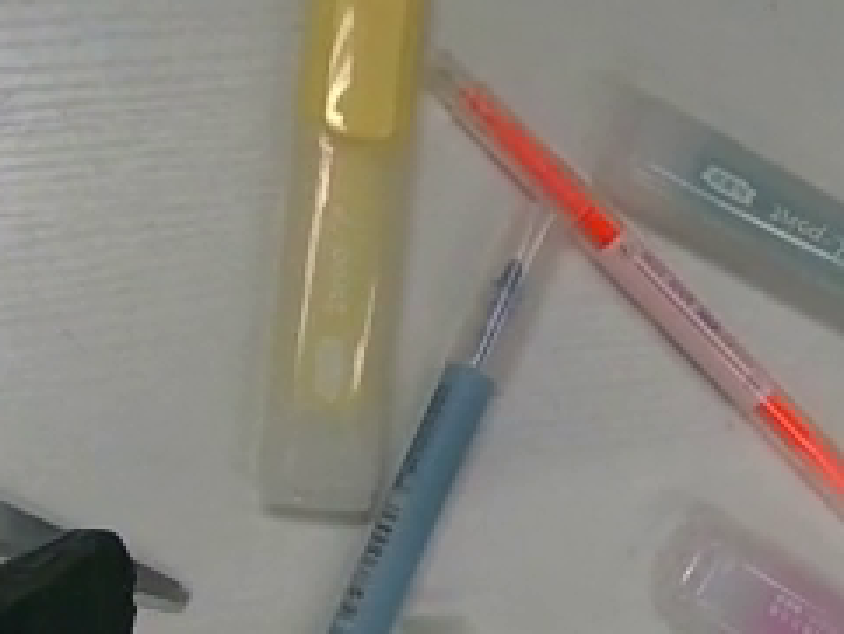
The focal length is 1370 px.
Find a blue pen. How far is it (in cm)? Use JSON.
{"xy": [400, 537], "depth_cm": 27.2}
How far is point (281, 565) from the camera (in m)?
0.27
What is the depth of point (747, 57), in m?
0.31
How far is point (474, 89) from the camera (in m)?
0.29
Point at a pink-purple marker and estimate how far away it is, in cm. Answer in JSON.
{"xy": [733, 597], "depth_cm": 29.5}
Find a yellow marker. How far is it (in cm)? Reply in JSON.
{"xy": [362, 19], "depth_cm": 27.0}
